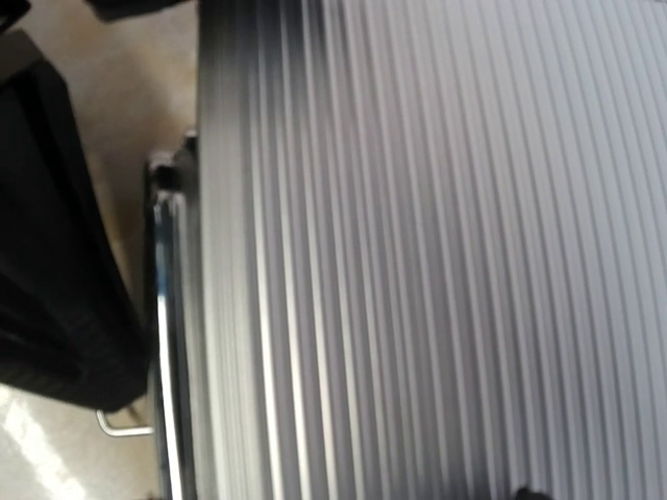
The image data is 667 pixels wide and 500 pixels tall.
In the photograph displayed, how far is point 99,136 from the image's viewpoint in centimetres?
15.5

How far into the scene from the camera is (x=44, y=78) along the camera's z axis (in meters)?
0.099

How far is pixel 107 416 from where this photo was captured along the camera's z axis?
0.139 m

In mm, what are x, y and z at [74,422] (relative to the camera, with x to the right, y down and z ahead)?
(-71, 48, 136)

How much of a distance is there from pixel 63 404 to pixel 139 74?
0.340 ft

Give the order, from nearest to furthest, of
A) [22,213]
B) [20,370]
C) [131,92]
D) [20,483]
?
[22,213], [20,370], [20,483], [131,92]

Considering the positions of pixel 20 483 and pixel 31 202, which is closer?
pixel 31 202

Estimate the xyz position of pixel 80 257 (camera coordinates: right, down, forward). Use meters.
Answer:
(-0.048, 0.001, 0.098)

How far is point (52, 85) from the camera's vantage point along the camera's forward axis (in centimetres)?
10.2

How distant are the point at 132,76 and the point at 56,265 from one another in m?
0.092

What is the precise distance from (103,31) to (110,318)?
0.352 ft

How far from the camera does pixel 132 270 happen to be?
0.487 feet

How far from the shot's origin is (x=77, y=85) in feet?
0.514

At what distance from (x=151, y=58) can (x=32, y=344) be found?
0.098 m

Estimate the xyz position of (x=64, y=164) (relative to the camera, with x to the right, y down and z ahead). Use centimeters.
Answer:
(-5.6, -1.8, 10.5)

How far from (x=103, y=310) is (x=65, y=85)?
0.051 metres

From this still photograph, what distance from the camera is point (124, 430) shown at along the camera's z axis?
0.453 ft

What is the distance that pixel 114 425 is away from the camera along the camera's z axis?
0.138 metres

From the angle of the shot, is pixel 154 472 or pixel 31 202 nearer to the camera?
pixel 31 202

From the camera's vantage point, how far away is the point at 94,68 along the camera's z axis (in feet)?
0.521

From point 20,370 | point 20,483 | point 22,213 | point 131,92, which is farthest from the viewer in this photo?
point 131,92

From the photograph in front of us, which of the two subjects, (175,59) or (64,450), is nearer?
(64,450)

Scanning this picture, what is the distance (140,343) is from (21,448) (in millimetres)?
56
